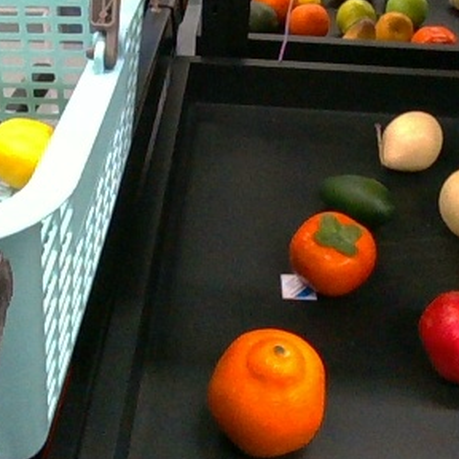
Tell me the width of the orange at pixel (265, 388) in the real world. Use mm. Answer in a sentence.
The breadth of the orange at pixel (265, 388) is about 87 millimeters.
